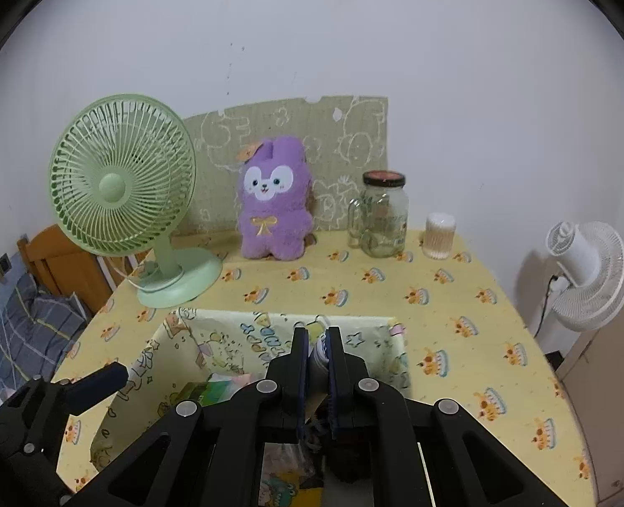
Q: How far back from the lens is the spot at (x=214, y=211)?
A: In this image, the depth of the spot at (x=214, y=211) is roughly 0.540 m.
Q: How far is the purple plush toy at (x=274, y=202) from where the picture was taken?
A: The z-distance from the camera to the purple plush toy at (x=274, y=202) is 0.418 m.
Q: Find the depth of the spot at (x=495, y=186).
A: Seen from the camera, the spot at (x=495, y=186) lies at a depth of 0.461 m.
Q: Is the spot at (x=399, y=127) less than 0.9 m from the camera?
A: Yes.
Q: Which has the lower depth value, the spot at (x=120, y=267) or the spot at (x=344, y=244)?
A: Weighing the spot at (x=120, y=267) against the spot at (x=344, y=244) for camera distance, the nearer is the spot at (x=344, y=244).
